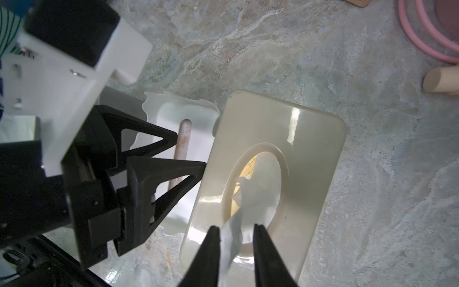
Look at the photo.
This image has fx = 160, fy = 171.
left/right shift for the tissue box at pixel (310, 154): 6.6 cm to the right
axial distance tip to the tissue box at pixel (310, 154): 5.9 cm
Aim at the tissue box at pixel (310, 154) image vertical direction: up
